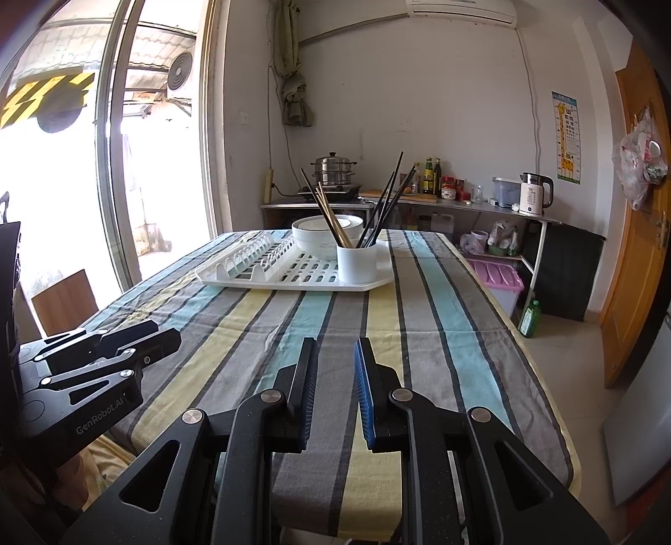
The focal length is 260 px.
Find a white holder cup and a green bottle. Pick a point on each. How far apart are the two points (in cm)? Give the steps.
White holder cup: at (357, 263), depth ≈ 41.5 cm
Green bottle: at (532, 315), depth ≈ 119.5 cm
Gap in the image plane ≈ 116.9 cm
Depth gap = 119.5 - 41.5 = 78.0 cm
Straight-line distance = sqrt(gap in the image plane^2 + depth gap^2) = sqrt(116.9^2 + 78.0^2) = 140.5 cm
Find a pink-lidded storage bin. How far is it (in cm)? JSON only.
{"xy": [499, 277], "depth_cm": 131.6}
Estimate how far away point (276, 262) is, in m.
0.509
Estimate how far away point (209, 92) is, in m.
1.061
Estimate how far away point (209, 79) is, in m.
1.019
